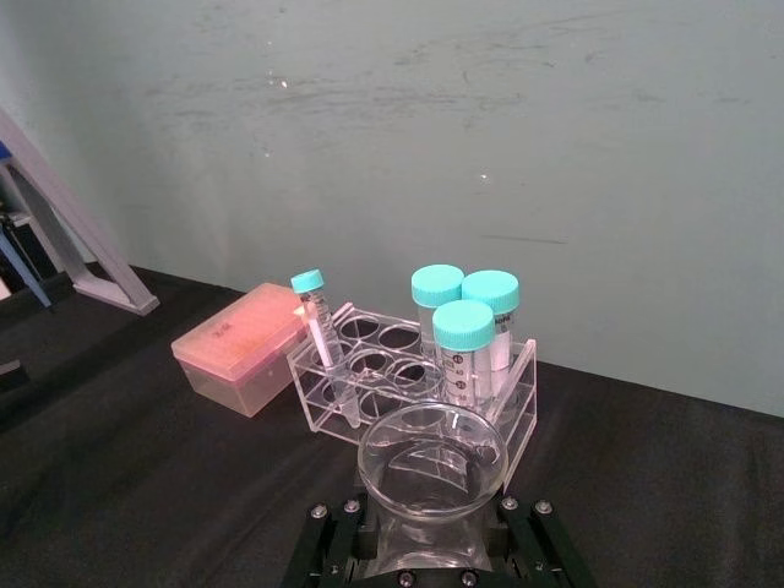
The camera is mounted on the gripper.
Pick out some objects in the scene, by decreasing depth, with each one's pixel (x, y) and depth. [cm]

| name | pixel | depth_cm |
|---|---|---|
| pink lidded plastic box | [235, 359] | 38.8 |
| clear plastic tube rack | [386, 368] | 35.0 |

